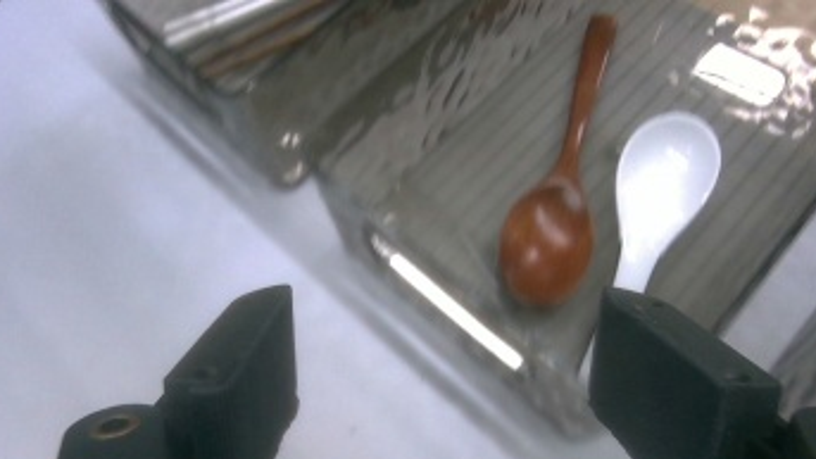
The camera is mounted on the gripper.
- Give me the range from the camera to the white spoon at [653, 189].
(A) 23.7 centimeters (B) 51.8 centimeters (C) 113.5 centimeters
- A
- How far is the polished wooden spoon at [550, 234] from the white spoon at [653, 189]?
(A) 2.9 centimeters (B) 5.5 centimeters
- B
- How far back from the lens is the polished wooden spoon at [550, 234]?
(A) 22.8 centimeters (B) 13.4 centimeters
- A
